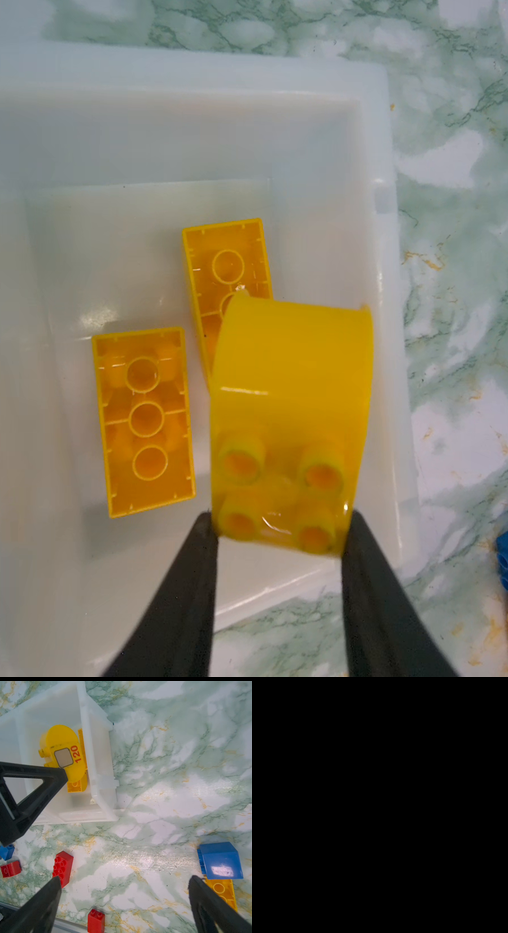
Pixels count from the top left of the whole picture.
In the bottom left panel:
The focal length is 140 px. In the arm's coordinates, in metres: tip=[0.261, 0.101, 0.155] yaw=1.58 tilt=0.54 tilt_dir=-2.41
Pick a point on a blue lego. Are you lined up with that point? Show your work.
Blue lego: pixel (221, 859)
Where the gripper would land: (155, 830)
Offset right in the picture ≈ 0.084 m
Offset up in the picture ≈ -0.020 m
Picture right, in the arm's axes = (cos(yaw), sin(yaw)) = (cos(1.58), sin(1.58)) = (-0.009, 1.000)
Picture up, in the arm's axes = (-sin(yaw), cos(yaw)) = (-1.000, -0.009)
Move = offset right · picture right + offset up · picture up = 0.084 · (-0.009, 1.000) + (-0.020) · (-1.000, -0.009) = (0.019, 0.084) m
Target = tip + move = (0.261, 0.101) + (0.019, 0.084) = (0.280, 0.185) m
Length of the move = √(0.019² + 0.084²) = 0.086 m
Lined up (within 0.02 m)? 0.086 ≥ 0.02, so no
